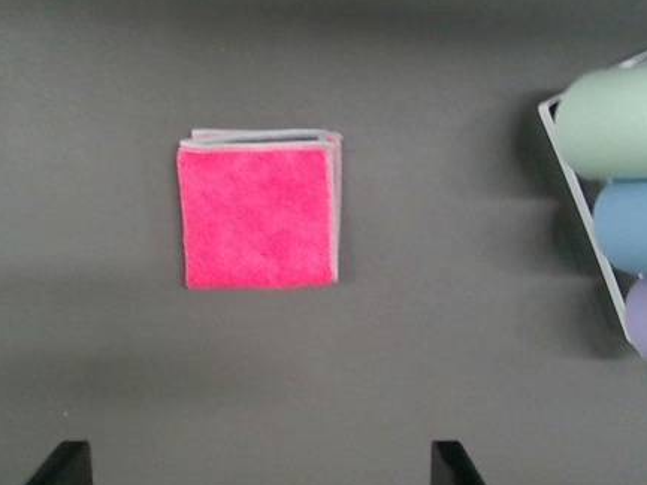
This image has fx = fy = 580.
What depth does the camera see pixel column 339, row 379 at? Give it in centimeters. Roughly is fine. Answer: About 49 cm from the camera.
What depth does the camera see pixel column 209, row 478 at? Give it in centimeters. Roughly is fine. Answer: About 49 cm from the camera.
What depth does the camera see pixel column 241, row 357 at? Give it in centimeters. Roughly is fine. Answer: About 48 cm from the camera.
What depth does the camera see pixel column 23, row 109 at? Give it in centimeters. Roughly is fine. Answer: About 43 cm from the camera.
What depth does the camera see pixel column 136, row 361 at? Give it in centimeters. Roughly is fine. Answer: About 47 cm from the camera.
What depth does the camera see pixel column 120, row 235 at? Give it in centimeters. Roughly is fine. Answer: About 45 cm from the camera.
